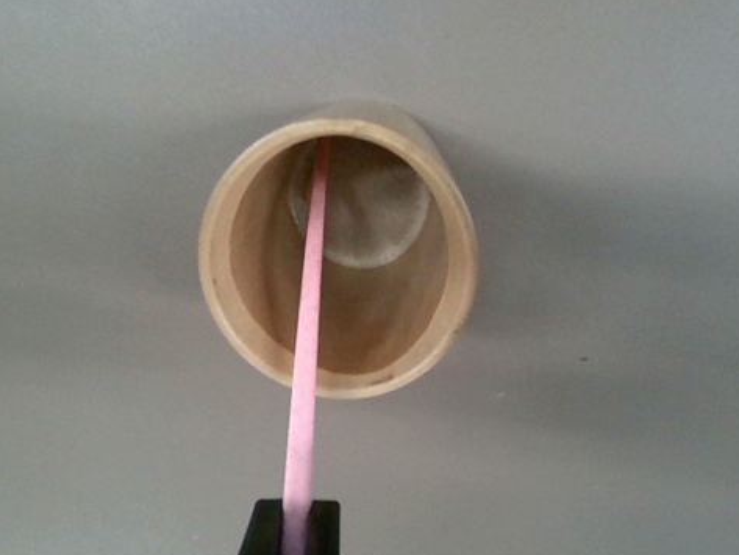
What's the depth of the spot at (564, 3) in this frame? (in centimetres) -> 26.6 centimeters
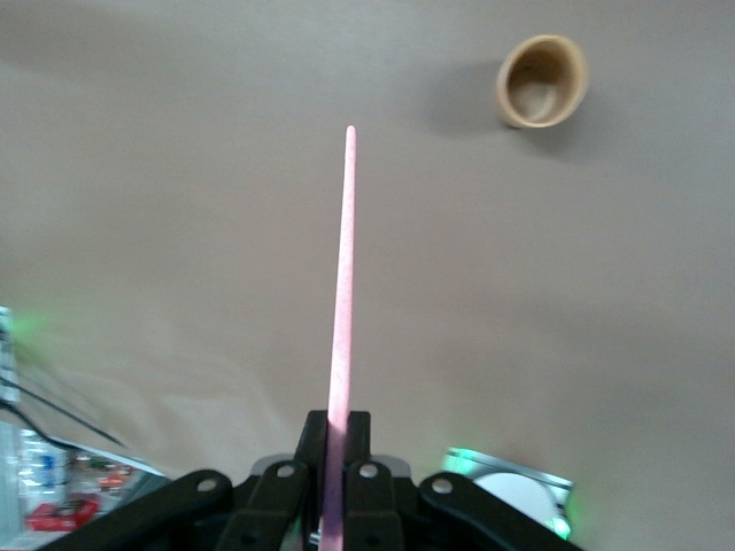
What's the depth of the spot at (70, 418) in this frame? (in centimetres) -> 87.0 centimeters
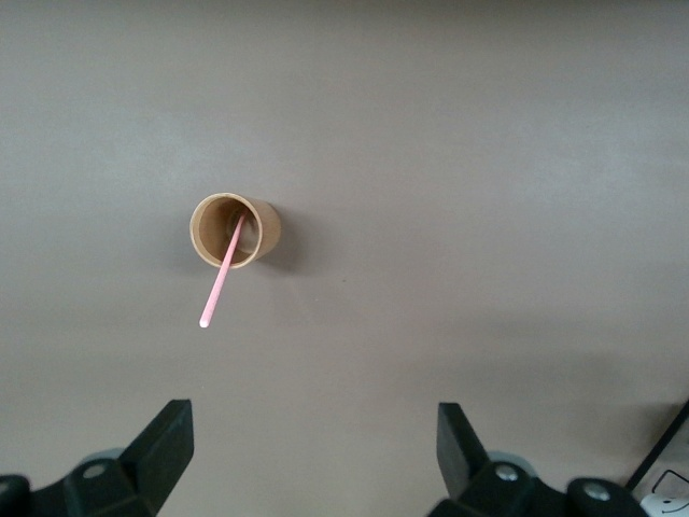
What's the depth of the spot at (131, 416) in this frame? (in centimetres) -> 60.9 centimeters
